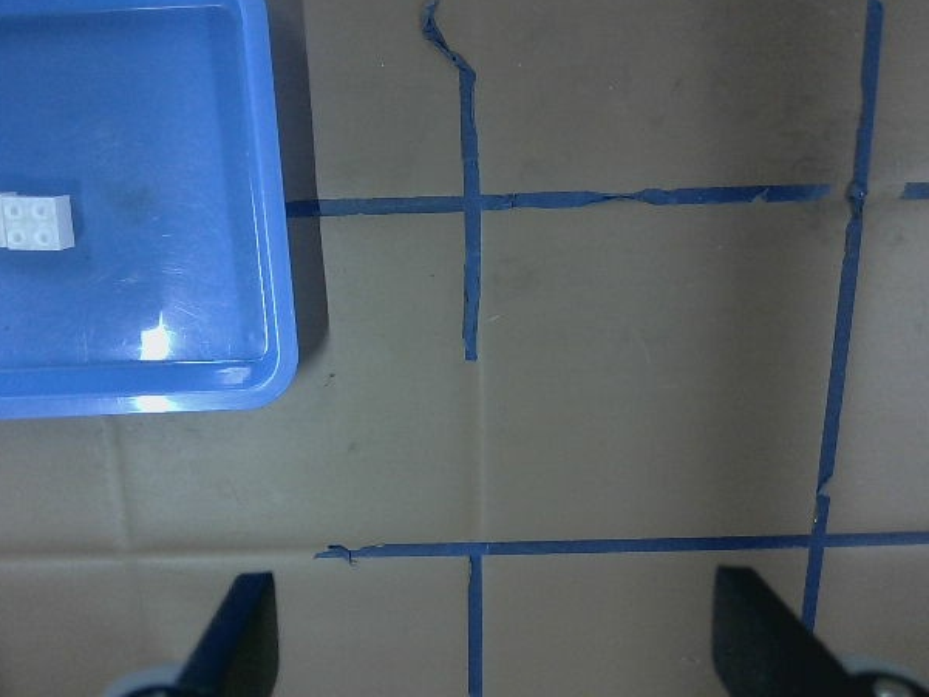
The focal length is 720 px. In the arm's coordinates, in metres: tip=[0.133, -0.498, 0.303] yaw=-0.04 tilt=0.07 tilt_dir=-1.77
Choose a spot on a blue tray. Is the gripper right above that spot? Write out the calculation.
Blue tray: at (105, 79)
Spot straight below the gripper: (462, 329)
Offset right in the image ≈ -0.209 m
Offset up in the image ≈ 0.158 m
Image right, in the arm's axes = (cos(yaw), sin(yaw)) = (cos(-0.04), sin(-0.04)) = (0.999, -0.040)
Image up, in the arm's axes = (-sin(yaw), cos(yaw)) = (0.040, 0.999)
Move = offset right × image right + offset up × image up = -0.209 × (0.999, -0.040) + 0.158 × (0.040, 0.999) = (-0.202, 0.166) m
Goal = tip + move = (0.133, -0.498) + (-0.202, 0.166) = (-0.069, -0.332) m
Distance to move = √((-0.202)² + 0.166²) = 0.261 m
Lined up (within 0.02 m)? 0.261 ≥ 0.02, so no
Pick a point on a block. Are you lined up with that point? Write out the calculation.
Block: at (37, 221)
Spot straight below the gripper: (462, 329)
Offset right in the image ≈ -0.252 m
Offset up in the image ≈ 0.076 m
Image right, in the arm's axes = (cos(yaw), sin(yaw)) = (cos(-0.04), sin(-0.04)) = (0.999, -0.040)
Image up, in the arm's axes = (-sin(yaw), cos(yaw)) = (0.040, 0.999)
Move = offset right × image right + offset up × image up = -0.252 × (0.999, -0.040) + 0.076 × (0.040, 0.999) = (-0.249, 0.086) m
Goal = tip + move = (0.133, -0.498) + (-0.249, 0.086) = (-0.116, -0.412) m
Distance to move = √((-0.249)² + 0.086²) = 0.263 m
Lined up (within 0.02 m)? 0.263 ≥ 0.02, so no
